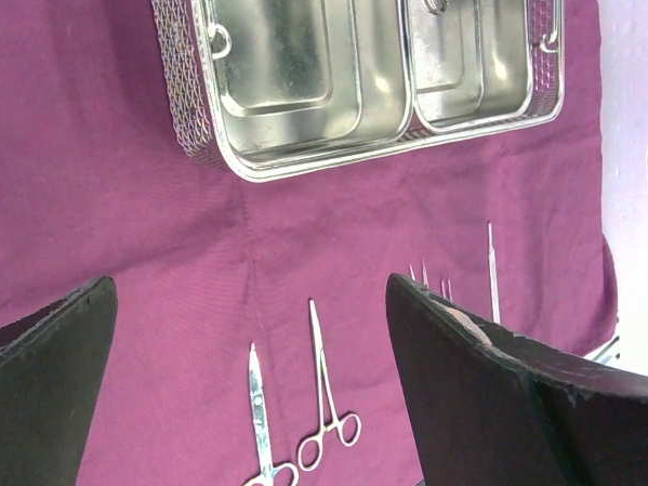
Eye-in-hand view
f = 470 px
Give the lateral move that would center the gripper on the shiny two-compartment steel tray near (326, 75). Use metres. Right: 0.055 m
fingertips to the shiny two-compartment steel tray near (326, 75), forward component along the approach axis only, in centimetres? Around 21.9 cm
